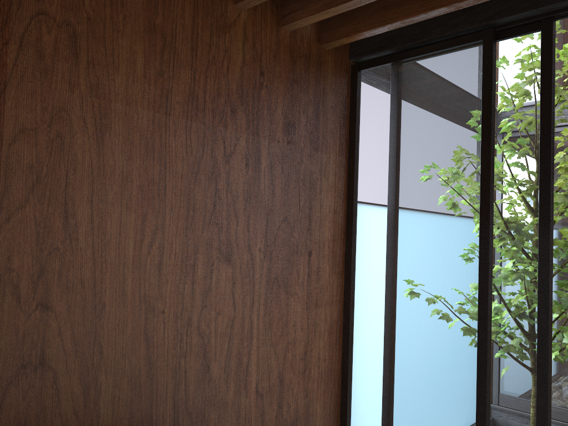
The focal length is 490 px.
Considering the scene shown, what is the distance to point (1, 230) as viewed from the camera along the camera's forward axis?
4.69ft

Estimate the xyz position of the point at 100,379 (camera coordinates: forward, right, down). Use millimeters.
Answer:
(1643, -640, 546)

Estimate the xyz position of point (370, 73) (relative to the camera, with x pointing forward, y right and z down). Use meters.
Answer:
(2.61, 0.42, -0.76)

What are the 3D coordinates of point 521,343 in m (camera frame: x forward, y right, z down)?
(2.06, 0.96, 0.54)

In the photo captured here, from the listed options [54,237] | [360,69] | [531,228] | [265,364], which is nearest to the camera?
[54,237]

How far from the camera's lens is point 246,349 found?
2115mm

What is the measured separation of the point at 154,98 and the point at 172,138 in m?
0.16

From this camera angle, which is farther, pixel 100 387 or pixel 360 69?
pixel 360 69

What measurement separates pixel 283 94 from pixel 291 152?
0.89 feet

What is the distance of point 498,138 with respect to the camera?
2.18m

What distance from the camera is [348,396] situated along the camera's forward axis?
2.57 meters

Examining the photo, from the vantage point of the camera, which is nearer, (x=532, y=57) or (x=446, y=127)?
(x=532, y=57)

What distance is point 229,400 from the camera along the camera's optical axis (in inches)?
80.7

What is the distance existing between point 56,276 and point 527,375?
1.85 m

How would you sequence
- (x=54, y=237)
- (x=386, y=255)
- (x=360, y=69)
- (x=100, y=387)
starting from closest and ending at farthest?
1. (x=54, y=237)
2. (x=100, y=387)
3. (x=386, y=255)
4. (x=360, y=69)

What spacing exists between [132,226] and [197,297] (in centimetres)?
40

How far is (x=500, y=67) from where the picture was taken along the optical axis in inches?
86.3

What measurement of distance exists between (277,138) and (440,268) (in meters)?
0.96

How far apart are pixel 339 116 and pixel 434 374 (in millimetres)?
1364

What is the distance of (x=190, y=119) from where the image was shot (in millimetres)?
1912

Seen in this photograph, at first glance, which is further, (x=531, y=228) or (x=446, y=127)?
(x=446, y=127)

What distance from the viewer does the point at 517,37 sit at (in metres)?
2.15

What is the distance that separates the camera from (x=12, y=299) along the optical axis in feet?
4.75
